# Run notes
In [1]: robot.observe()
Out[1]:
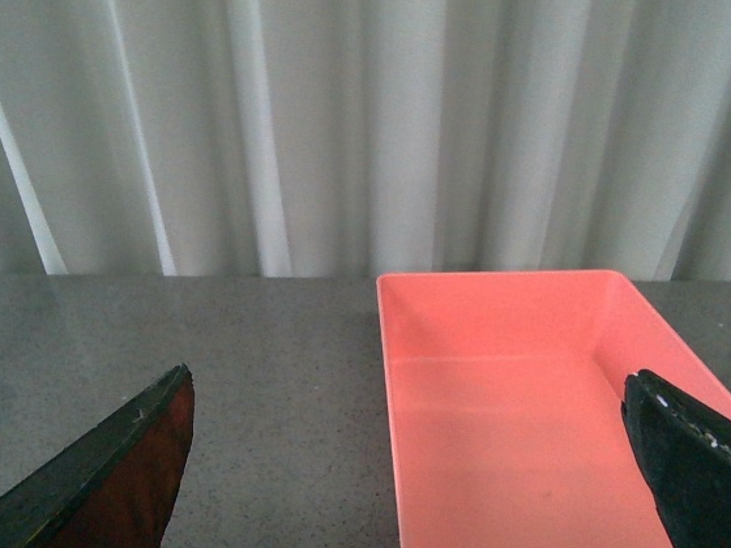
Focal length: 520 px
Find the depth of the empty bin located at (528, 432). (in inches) 18.6
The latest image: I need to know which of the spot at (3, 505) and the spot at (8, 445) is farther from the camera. spot at (8, 445)
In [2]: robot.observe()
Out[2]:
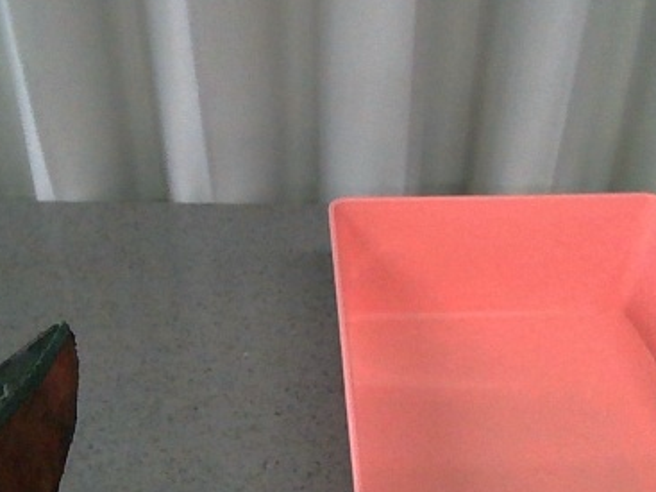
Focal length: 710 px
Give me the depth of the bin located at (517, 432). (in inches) 18.6
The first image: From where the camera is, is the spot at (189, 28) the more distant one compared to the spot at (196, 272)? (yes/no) no
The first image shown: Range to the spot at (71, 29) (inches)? 23.0
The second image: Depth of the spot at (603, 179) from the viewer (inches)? 29.6
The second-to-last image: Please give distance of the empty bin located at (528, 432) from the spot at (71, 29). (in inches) 25.8
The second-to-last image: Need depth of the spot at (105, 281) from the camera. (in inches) 27.8
